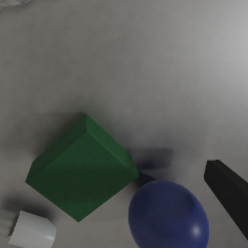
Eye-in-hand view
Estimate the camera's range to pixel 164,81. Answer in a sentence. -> I'd say 0.112m.
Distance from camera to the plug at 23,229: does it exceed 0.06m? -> yep
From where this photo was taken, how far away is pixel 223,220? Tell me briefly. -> About 0.162m from the camera.
